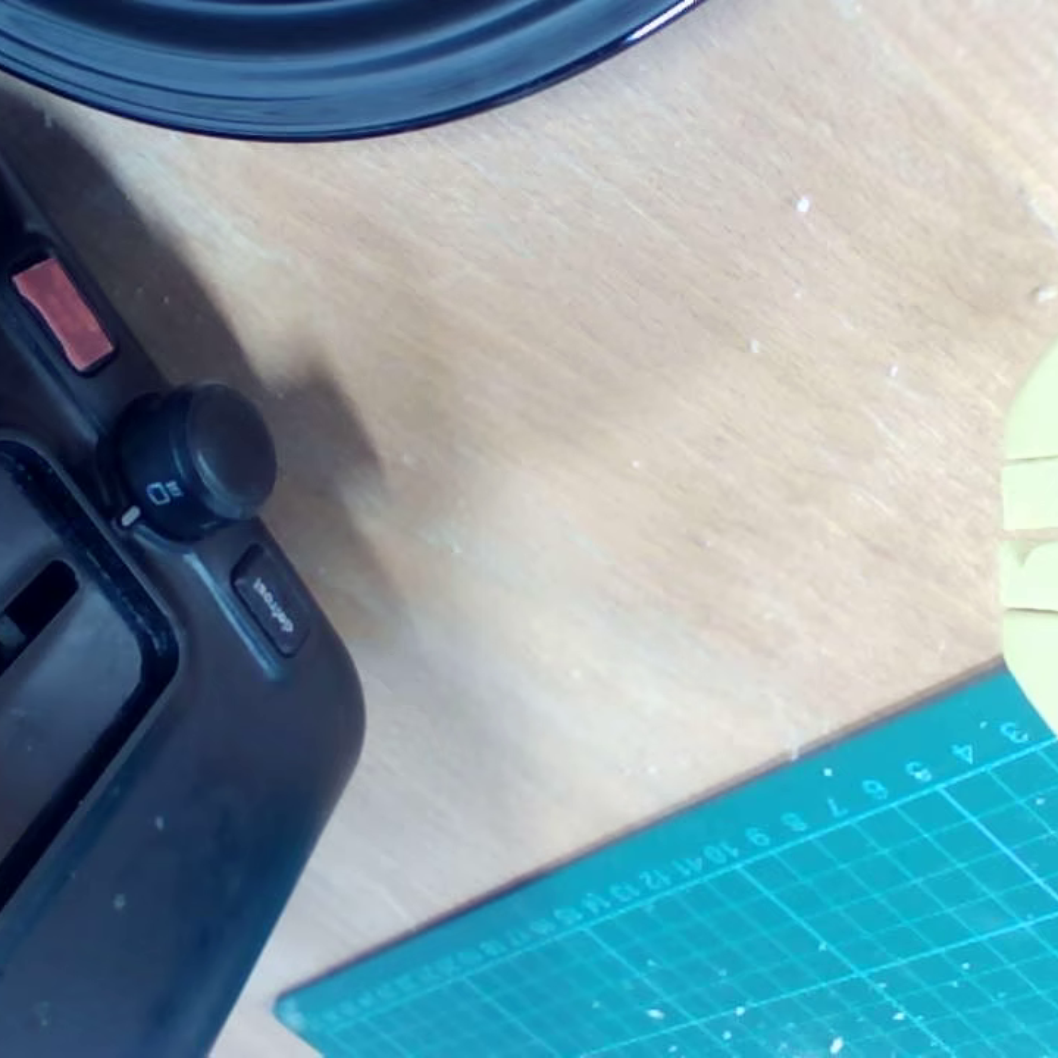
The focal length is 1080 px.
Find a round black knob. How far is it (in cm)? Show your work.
Pixel: (196, 453)
Edge pixels: (127, 487), (267, 430)
Apparent size = sqrt((267 - 127)^2 + (487 - 430)^2) = 151 px
True size: about 3.8 cm
Depth = focal length * true size / apparent size = 1080 * 3.8 / 151 = 27.2 cm
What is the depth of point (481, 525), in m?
0.33
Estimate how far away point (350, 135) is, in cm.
25.6
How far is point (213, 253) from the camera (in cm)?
30.6
